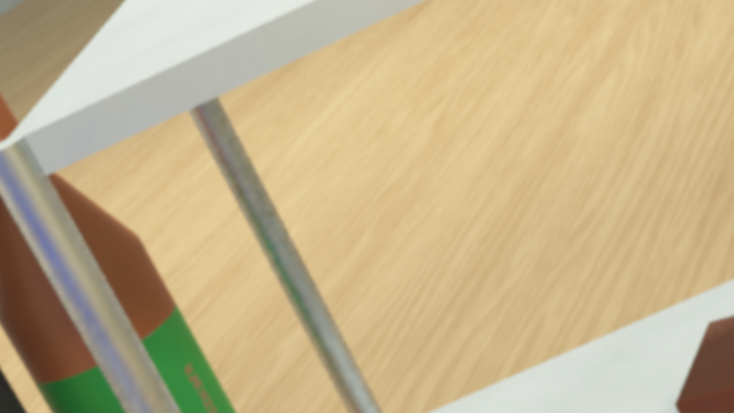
What's the z-distance of the bottle near x=90, y=392 from the camera? (in inches)
33.7 inches.
How far is the bottle near x=90, y=392 away from the surface at x=733, y=335? (in inches)
11.7 inches.
Could you tell me how far apart the surface at x=287, y=49 and the surface at x=8, y=129 really are? (in inches)
10.8 inches.
